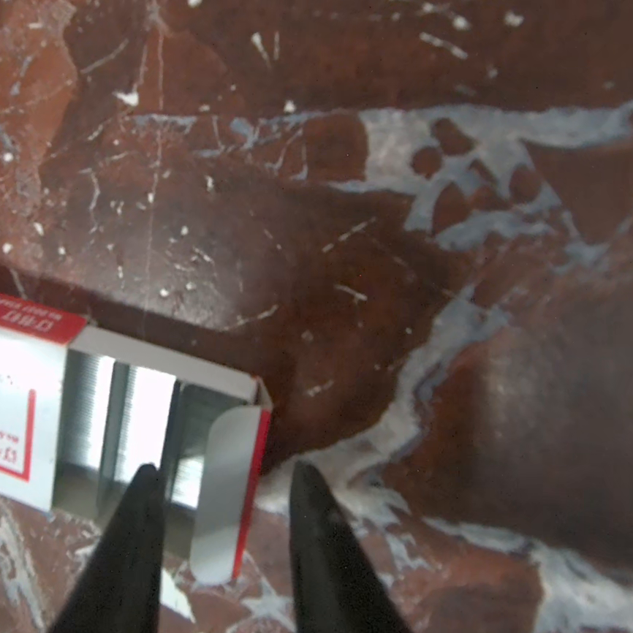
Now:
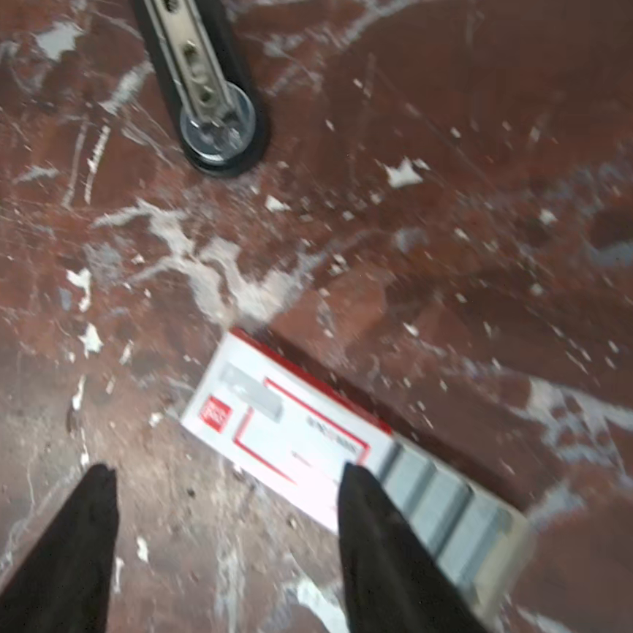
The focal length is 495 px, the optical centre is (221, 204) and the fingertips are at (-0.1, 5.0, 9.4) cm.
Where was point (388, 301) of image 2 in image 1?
[75, 58]
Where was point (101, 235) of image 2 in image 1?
out of view
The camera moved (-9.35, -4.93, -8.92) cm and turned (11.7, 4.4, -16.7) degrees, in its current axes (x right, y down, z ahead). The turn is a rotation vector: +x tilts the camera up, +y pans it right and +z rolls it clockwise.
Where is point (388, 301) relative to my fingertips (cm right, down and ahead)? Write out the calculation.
In image 1: (75, 58)
Lens distortion: small
Without the rotation = (75, 58) rotated by (-11.7, -4.4, 16.7) degrees = (74, 120)
Disparity in x = 74 − 388 = -314 px
Pixels from centre = 74 − 221 = -147 px
Depth = (focal length × move right − pixels from centre × move ahead) / disparity = (495 × (-9.35) − (-147) × (-8.92)) / (-314) = (-4628.25 − 1311.24) / (-314) = -5939.49 / (-314) = 18.9 cm
Right of the camera ≈ 6.4 cm
Down from the camera ≈ 3.5 cm
From the fingertips = (right, down, depth) − fingertips = (6.4, 3.5, 18.9) − (-0.1, 5.0, 9.4) = (6.5, -1.5, 9.5) cm
Is that point where the fingertips would close? no
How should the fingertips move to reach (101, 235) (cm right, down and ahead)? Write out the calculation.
In image 1: out of view, so can't triangulate
Depth ≈ 21.3 cm
Right of the camera = (x − centre x) × depth / focal length = (101 − 221) × 21.3 / 495 = -5.2 cm
Down from the camera = (y − centre y) × depth / focal length = (235 − 204) × 21.3 / 495 = 1.3 cm
From the fingertips = (right, down, depth) − fingertips = (-5.2, 1.3, 21.3) − (-0.1, 5.0, 9.4) = (-5.1, -3.7, 11.9) cm
Is that point where the fingertips would close? no
